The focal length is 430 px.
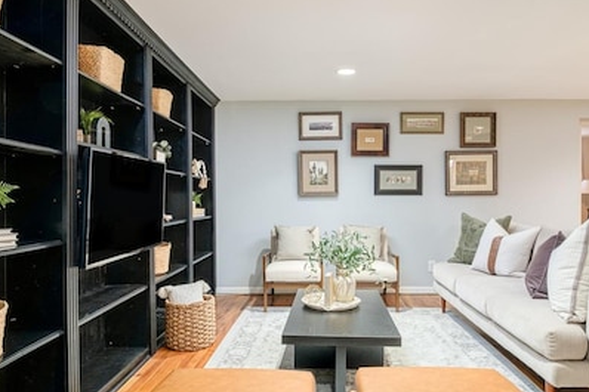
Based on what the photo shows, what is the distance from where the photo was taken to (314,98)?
506 cm

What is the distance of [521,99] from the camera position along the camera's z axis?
5.03 meters

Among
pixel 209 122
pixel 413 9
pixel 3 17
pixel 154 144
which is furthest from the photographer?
pixel 209 122

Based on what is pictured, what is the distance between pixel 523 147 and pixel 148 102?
14.0ft

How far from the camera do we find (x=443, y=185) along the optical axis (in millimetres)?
5063

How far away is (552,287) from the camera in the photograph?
2334 millimetres

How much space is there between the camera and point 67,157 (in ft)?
6.87

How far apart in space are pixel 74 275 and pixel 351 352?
1.69m

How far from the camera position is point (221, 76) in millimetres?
4173

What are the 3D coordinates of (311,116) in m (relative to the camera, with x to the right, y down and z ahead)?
(0.22, -0.95, 5.15)

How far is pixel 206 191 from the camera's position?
499 cm

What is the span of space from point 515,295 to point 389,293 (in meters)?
2.17

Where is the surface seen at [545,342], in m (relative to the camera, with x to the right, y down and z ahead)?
(1.31, 0.76, 2.11)

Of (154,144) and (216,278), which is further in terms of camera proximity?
(216,278)

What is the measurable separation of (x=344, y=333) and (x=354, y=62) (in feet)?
7.83

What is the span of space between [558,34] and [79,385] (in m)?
3.73

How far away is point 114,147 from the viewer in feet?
10.2

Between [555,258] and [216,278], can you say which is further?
[216,278]

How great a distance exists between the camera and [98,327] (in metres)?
3.00

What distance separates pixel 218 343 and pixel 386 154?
2966 millimetres

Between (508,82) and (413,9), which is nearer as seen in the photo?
(413,9)

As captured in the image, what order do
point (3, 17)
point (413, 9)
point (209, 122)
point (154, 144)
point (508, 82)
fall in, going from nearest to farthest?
point (3, 17), point (413, 9), point (154, 144), point (508, 82), point (209, 122)

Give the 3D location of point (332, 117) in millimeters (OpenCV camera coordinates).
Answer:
(466, -934, 5132)
